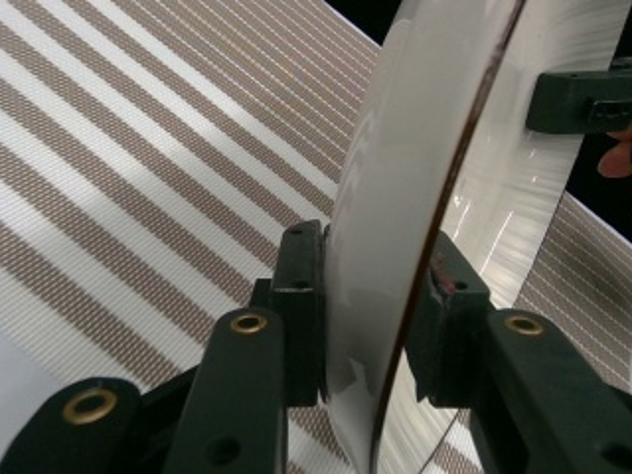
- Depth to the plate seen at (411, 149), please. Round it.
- About 6cm from the camera.
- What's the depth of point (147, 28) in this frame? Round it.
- Looks like 23cm.
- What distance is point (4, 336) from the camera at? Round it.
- 14cm from the camera.
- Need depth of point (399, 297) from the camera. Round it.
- It's about 6cm away.
